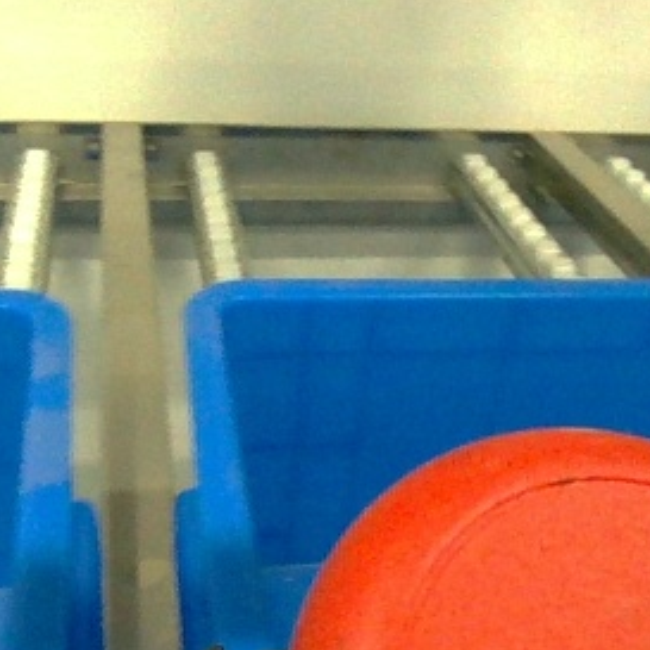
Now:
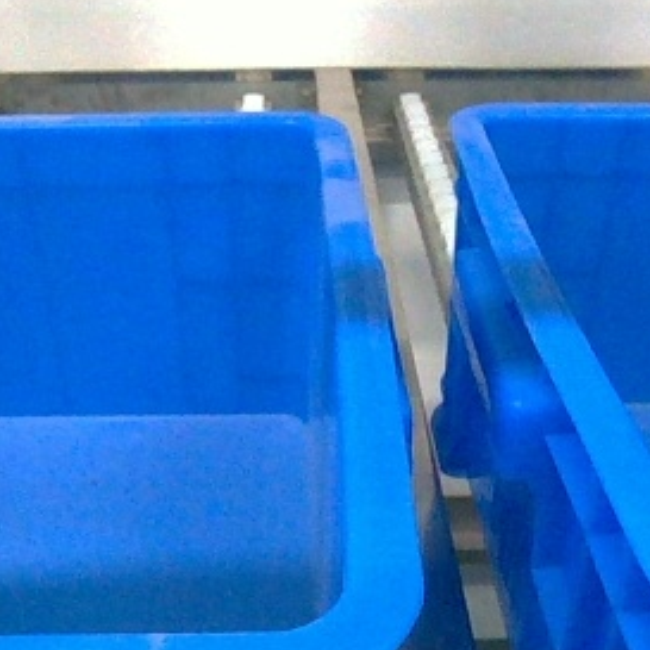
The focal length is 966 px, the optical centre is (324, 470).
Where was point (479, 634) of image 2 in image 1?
out of view
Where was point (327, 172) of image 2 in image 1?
[35, 395]
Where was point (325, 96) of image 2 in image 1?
[111, 156]
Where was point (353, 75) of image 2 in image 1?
[143, 131]
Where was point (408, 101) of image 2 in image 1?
[202, 160]
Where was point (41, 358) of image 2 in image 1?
out of view
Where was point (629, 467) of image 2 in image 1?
out of view
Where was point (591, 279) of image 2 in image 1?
[350, 447]
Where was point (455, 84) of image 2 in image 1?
[254, 142]
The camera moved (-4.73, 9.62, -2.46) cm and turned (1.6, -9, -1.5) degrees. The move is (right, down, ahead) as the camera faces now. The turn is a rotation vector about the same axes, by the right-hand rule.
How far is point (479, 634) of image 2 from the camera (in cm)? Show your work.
Match in image 1: out of view, so can't triangulate
Depth by eye ≈ 38.8 cm
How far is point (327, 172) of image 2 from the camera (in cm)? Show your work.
Match in image 1: (35, 395)
Lens distortion: small
With the camera's turn undone = (35, 395) rotated by (-1.6, 9, 1.5) degrees = (196, 419)
Shift in y = 419 − 172 = 247 px
Pixels from centre = 419 − 470 = -51 px
Depth = (focal length × move down − pixels from centre × move ahead) / shift = (966 × 9.62 − (-51) × (-2.46)) / 247 = (9292.92 − 125.46) / 247 = 9167.46 / 247 = 37.1 cm
